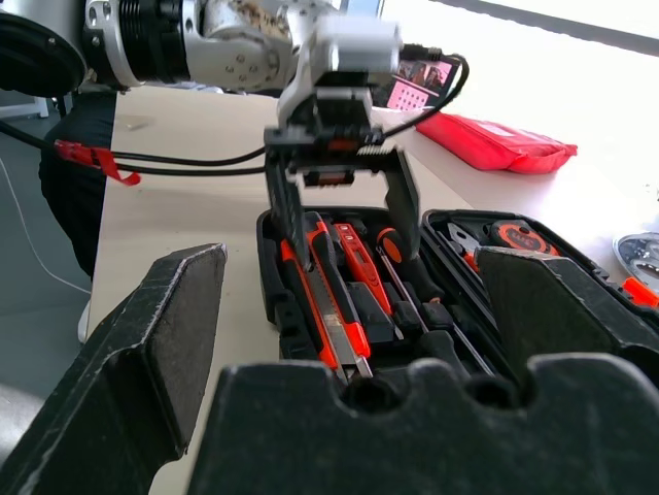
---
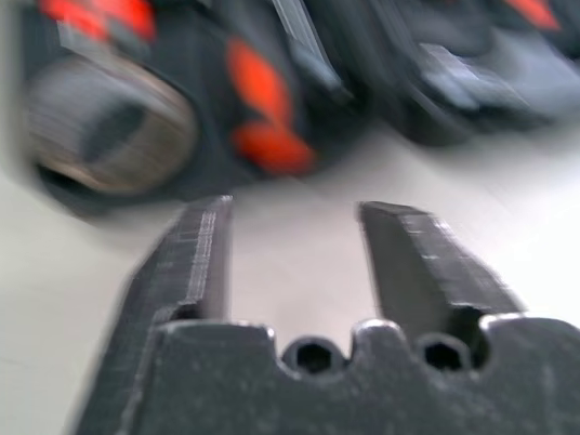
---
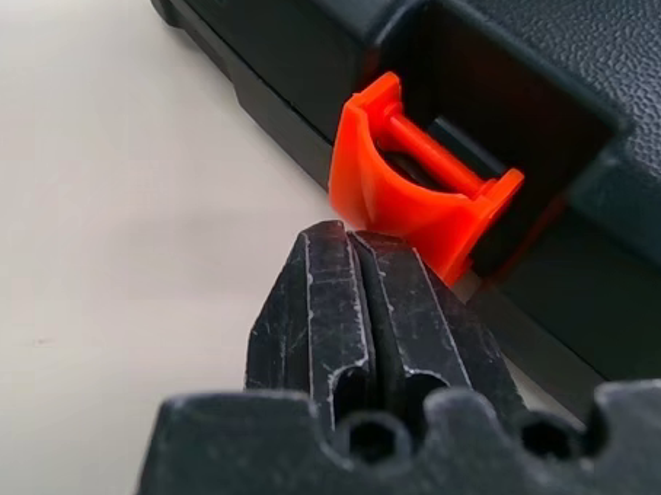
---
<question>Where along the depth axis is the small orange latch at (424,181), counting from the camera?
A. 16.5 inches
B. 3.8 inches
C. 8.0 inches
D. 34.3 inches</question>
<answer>B. 3.8 inches</answer>
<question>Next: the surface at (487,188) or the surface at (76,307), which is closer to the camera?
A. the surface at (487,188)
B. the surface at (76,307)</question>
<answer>A. the surface at (487,188)</answer>
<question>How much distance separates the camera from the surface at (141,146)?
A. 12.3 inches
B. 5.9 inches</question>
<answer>B. 5.9 inches</answer>
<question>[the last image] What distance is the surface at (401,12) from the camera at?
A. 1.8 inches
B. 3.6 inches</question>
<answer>B. 3.6 inches</answer>
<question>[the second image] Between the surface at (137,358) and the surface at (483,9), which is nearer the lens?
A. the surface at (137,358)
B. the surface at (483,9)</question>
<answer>A. the surface at (137,358)</answer>
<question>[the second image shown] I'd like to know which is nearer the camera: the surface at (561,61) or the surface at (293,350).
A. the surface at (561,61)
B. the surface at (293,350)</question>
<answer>B. the surface at (293,350)</answer>
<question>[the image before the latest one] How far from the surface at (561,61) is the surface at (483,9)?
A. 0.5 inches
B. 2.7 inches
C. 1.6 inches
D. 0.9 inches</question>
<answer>C. 1.6 inches</answer>
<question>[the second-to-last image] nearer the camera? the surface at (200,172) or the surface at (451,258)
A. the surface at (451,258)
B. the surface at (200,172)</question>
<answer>A. the surface at (451,258)</answer>
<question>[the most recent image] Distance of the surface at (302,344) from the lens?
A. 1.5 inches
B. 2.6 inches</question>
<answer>B. 2.6 inches</answer>
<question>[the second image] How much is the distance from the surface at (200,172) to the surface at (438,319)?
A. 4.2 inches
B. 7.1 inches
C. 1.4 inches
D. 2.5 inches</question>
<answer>A. 4.2 inches</answer>
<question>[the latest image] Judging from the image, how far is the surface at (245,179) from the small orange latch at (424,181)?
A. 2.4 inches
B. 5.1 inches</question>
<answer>A. 2.4 inches</answer>
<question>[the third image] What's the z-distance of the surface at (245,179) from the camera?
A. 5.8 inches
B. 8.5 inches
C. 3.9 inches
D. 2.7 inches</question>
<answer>A. 5.8 inches</answer>
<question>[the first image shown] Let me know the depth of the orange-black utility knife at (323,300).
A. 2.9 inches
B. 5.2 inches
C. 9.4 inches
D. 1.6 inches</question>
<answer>C. 9.4 inches</answer>
